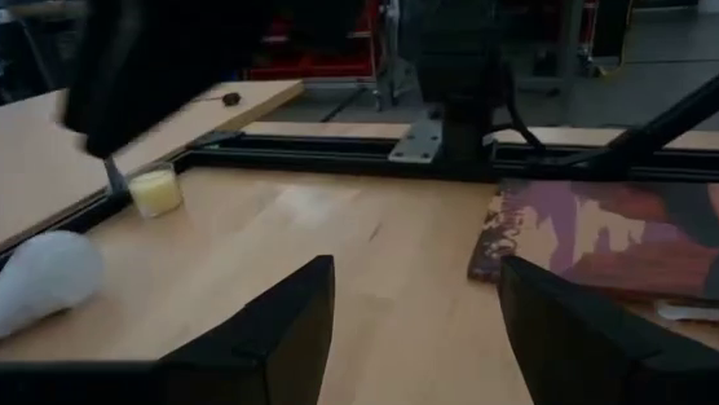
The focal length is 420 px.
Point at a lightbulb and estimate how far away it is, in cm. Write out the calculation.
Pixel: (49, 276)
Edge pixels: (10, 257), (38, 318)
Size in the image = √((38 − 10)² + (318 − 257)²) = 67 px
Physical size ≈ 5.0 cm
Distance = focal length × physical size ÷ size in the image = 420 × 5.0 ÷ 67 = 31.3 cm
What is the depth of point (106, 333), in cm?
30.3
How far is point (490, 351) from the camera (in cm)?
25.8
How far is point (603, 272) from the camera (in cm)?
29.0
